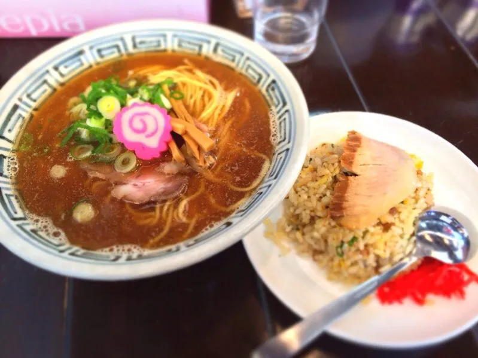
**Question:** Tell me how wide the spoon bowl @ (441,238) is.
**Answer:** 4.5 cm

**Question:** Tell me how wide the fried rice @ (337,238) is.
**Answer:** 11.0 cm

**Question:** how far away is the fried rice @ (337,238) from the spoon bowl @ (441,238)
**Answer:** Looks like 7.6 cm.

